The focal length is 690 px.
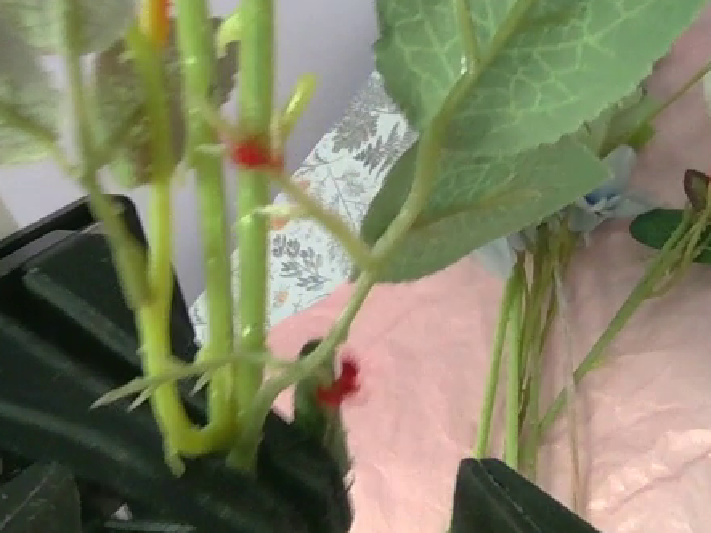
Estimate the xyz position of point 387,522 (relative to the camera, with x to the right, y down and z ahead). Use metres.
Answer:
(0.018, 0.156, 0.430)

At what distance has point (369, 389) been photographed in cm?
49.7

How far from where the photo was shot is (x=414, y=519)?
1.381 feet

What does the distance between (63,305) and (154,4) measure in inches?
2.84

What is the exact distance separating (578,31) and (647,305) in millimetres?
364

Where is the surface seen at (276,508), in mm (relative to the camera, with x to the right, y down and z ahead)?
(-12, 36, 101)

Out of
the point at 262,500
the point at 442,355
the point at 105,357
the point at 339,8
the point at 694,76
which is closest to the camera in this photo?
the point at 262,500

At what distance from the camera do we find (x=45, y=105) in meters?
0.073

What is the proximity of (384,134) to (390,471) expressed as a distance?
33.8 cm

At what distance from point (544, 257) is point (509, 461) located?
0.124 meters

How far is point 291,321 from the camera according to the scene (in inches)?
23.31

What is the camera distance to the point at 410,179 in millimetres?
93

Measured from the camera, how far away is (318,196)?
2.211 ft

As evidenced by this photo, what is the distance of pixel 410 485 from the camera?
0.435m

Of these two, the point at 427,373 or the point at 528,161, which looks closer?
the point at 528,161

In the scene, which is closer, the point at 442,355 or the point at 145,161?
the point at 145,161

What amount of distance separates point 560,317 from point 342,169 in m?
0.308

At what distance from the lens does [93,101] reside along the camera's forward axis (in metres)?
0.075

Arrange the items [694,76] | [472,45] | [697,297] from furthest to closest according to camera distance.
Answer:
[694,76]
[697,297]
[472,45]

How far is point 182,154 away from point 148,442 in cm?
4.8

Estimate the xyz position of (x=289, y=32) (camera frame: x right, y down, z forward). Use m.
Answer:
(-0.070, -0.243, 0.710)

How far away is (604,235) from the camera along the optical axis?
0.456m

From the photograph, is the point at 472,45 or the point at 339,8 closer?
the point at 472,45
